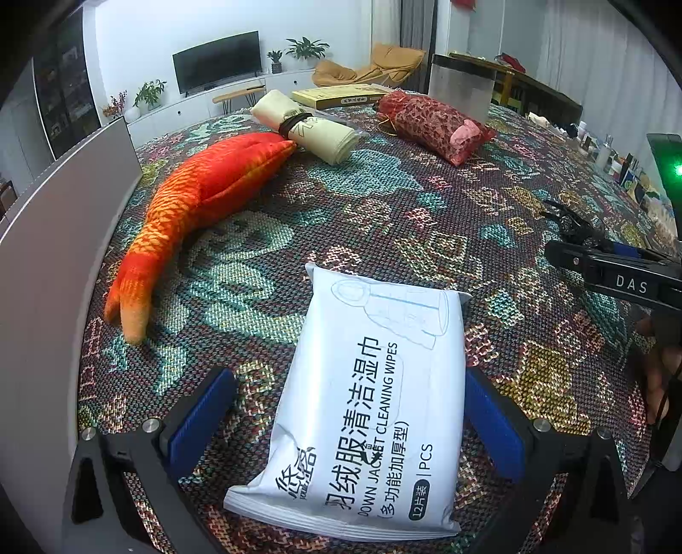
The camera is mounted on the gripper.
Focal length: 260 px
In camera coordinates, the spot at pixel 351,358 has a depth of 3.4 inches.
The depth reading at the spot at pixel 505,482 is 2.9 inches.
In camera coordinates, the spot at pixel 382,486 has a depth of 2.5 inches.
